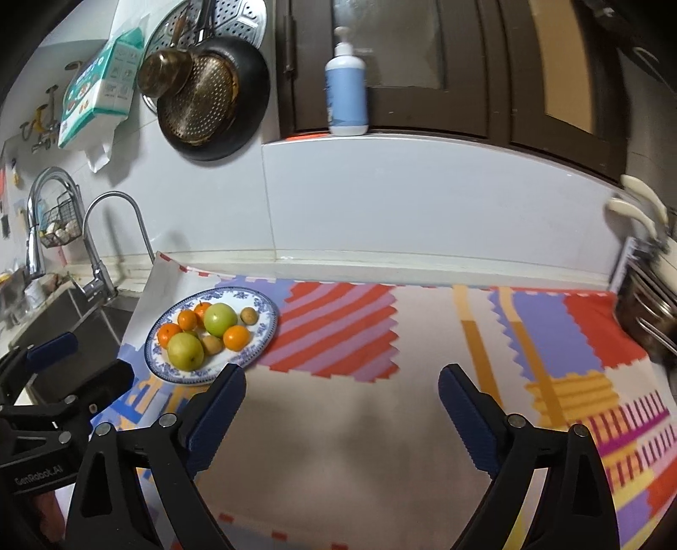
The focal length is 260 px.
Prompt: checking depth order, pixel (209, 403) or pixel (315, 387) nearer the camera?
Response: pixel (209, 403)

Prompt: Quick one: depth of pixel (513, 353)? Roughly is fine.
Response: 296mm

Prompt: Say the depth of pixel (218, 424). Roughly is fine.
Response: 78mm

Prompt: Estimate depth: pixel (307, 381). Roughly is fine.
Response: 286mm

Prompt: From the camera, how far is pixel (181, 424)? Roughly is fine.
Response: 64mm

